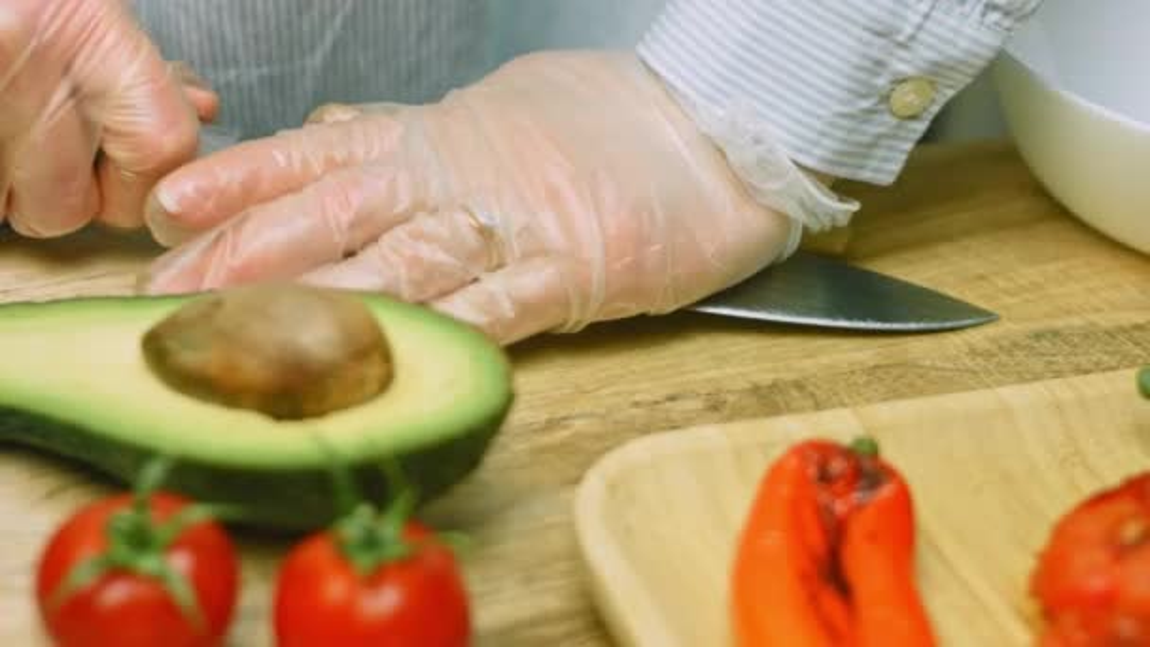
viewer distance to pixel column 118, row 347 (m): 0.475
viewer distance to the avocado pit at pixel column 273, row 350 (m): 0.457
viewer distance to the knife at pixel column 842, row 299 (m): 0.582
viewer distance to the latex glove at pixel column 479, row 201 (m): 0.557
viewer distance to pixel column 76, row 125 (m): 0.561
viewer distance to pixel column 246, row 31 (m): 0.634
